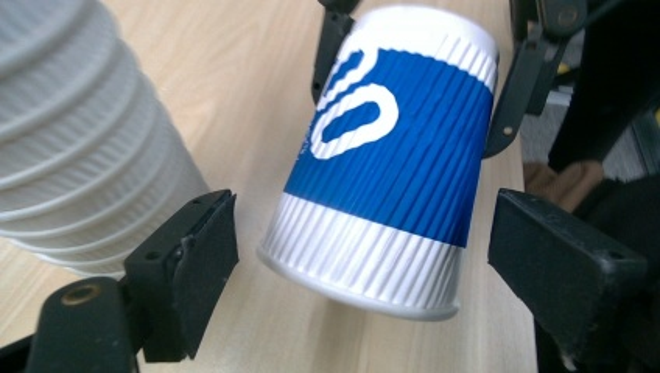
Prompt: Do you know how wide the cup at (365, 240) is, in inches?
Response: 2.3 in

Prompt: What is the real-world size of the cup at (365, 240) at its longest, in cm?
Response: 9.4 cm

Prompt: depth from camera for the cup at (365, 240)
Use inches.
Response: 3.8 in

